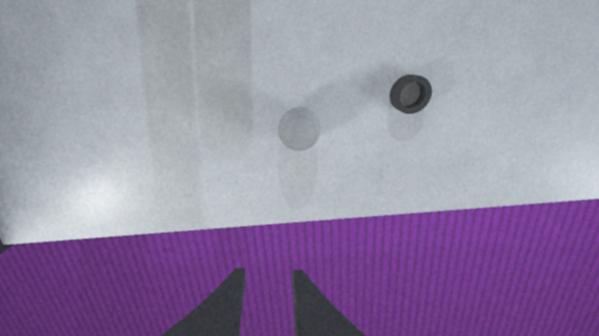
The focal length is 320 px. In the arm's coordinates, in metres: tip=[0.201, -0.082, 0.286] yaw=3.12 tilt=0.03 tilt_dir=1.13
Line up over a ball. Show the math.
Ball: pixel (299, 128)
Spot straight below the gripper: (276, 125)
Gap right in the image ≈ 0.028 m
Gap up in the image ≈ 0.009 m
Image right, in the arm's axes = (cos(yaw), sin(yaw)) = (cos(3.12), sin(3.12)) = (-1.000, 0.022)
Image up, in the arm's axes = (-sin(yaw), cos(yaw)) = (-0.022, -1.000)
Move = gap right * image right + gap up * image up = 0.028 * (-1.000, 0.022) + 0.009 * (-0.022, -1.000) = (-0.028, -0.008) m
Goal = tip + move = (0.201, -0.082) + (-0.028, -0.008) = (0.173, -0.090) m
Distance to move = sqrt((-0.028)^2 + (-0.008)^2) = 0.029 m
Lined up already (within 0.02 m)? 0.029 >= 0.02, so no
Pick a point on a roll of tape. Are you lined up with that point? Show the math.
Roll of tape: pixel (419, 99)
Spot straight below the gripper: (276, 125)
Gap right in the image ≈ 0.188 m
Gap up in the image ≈ 0.041 m
Image right, in the arm's axes = (cos(yaw), sin(yaw)) = (cos(3.12), sin(3.12)) = (-1.000, 0.022)
Image up, in the arm's axes = (-sin(yaw), cos(yaw)) = (-0.022, -1.000)
Move = gap right * image right + gap up * image up = 0.188 * (-1.000, 0.022) + 0.041 * (-0.022, -1.000) = (-0.189, -0.037) m
Goal = tip + move = (0.201, -0.082) + (-0.189, -0.037) = (0.012, -0.119) m
Distance to move = sqrt((-0.189)^2 + (-0.037)^2) = 0.193 m
Lined up (within 0.02 m)? 0.193 >= 0.02, so no
